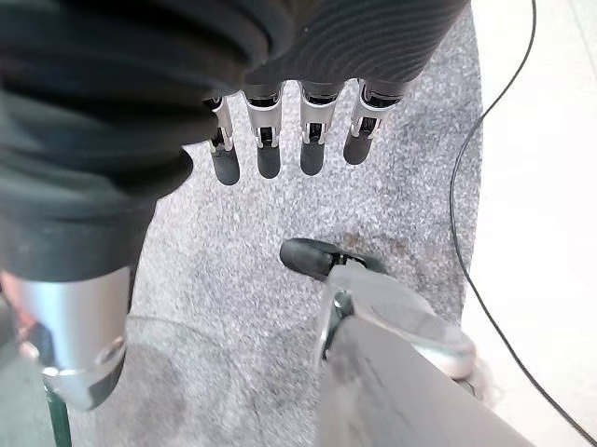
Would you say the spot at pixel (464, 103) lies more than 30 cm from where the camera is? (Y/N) Y
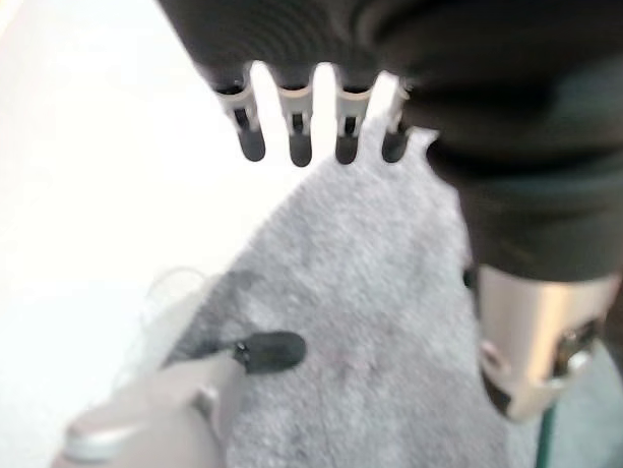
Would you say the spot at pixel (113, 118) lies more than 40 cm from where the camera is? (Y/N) Y
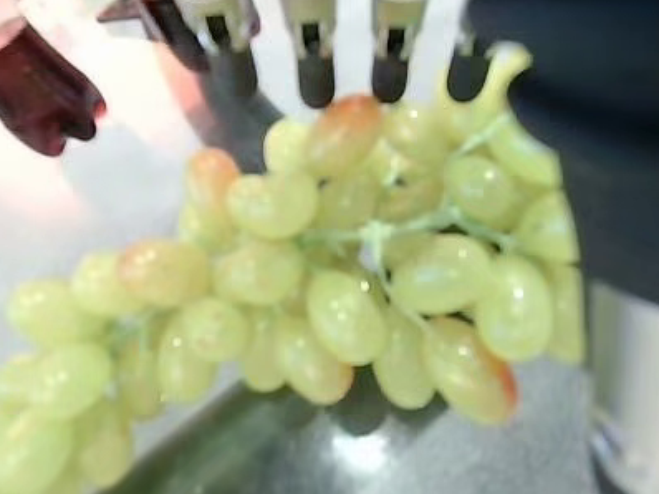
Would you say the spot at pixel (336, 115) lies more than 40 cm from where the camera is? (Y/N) N
